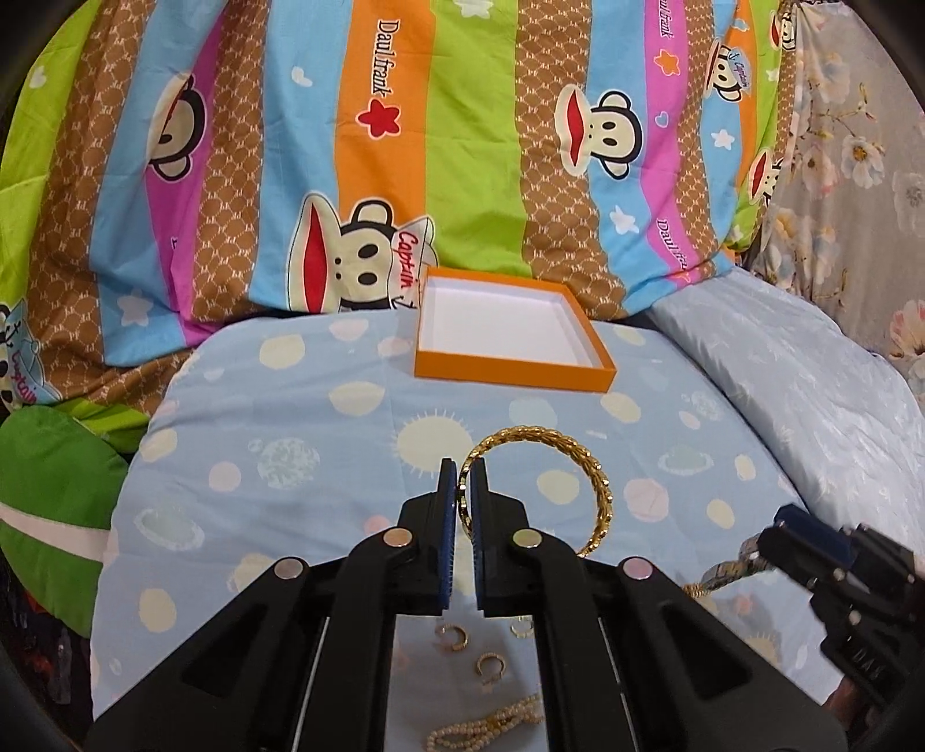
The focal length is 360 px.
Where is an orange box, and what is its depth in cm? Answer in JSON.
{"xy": [483, 327], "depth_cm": 42.9}
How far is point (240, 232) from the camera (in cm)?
40.7
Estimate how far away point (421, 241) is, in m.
0.464
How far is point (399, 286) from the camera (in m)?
0.465
